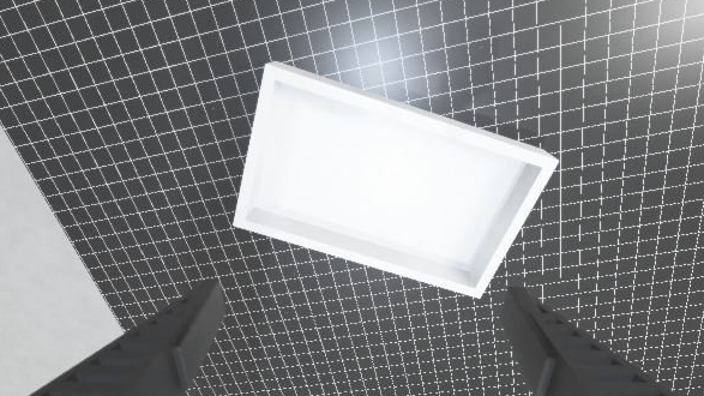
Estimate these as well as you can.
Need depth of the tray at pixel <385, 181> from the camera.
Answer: about 0.251 meters
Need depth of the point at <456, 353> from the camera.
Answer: about 0.312 meters
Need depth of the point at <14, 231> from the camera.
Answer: about 1.346 meters
